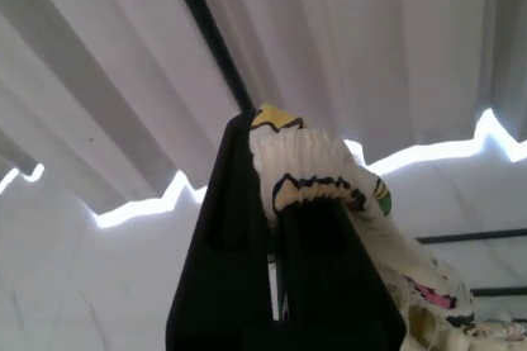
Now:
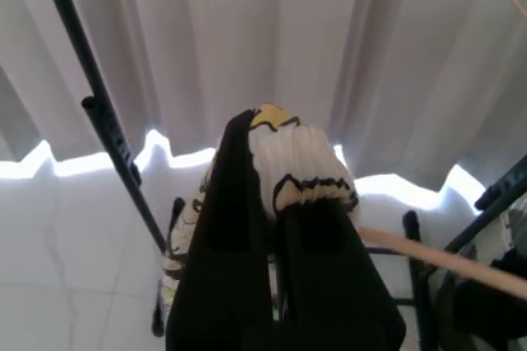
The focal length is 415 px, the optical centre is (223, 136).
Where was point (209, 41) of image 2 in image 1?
[326, 33]
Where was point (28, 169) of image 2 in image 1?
[169, 202]
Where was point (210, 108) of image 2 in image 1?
[338, 103]
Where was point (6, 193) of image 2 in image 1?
[156, 228]
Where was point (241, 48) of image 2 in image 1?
[362, 32]
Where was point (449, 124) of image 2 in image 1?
out of view
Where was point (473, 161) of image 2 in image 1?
out of view
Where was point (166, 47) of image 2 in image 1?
[282, 52]
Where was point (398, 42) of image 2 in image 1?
out of view
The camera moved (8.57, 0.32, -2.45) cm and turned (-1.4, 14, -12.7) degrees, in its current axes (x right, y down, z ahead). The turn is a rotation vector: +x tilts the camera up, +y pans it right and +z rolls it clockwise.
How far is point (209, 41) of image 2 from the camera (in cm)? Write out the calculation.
In image 1: (326, 33)
Lens distortion: small
With the camera's turn undone = (326, 33) rotated by (1.4, -14, 12.7) degrees = (244, 40)
Disparity in x = 244 - 209 = 35 px
Pixels from centre = 244 - 223 = 21 px
Depth = (focal length * move right - pixels from centre * move ahead) / disparity = (415 * 8.57 - 21 * (-2.45)) / 35 = (3556.55 - (-51.45)) / 35 = 3608 / 35 = 103.1 cm
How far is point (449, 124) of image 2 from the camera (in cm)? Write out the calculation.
In image 1: out of view, so can't triangulate
Estimated depth ~ 110.9 cm
